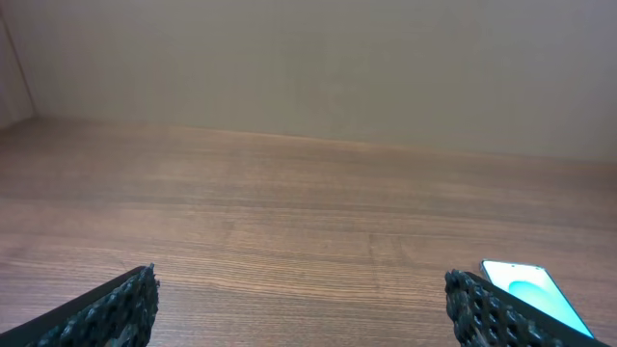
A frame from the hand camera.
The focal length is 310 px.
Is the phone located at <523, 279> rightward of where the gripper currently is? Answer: yes
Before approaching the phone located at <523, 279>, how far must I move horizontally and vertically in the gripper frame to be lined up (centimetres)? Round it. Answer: right: 23 cm, then down: 17 cm
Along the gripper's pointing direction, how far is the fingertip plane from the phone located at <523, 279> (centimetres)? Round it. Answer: 18 cm
